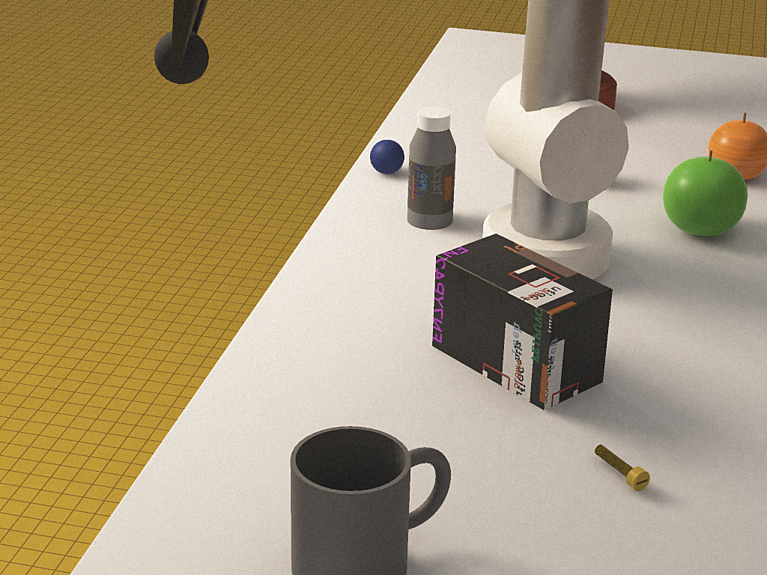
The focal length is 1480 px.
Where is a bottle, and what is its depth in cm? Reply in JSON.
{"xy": [431, 171], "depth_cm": 134.1}
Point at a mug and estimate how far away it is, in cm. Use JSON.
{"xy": [358, 516], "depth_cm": 86.3}
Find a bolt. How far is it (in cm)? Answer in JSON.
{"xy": [632, 475], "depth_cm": 99.8}
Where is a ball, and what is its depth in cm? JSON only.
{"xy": [189, 62], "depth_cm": 106.8}
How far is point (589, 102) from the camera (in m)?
1.214
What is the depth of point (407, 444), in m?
1.048
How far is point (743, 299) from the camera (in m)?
1.258
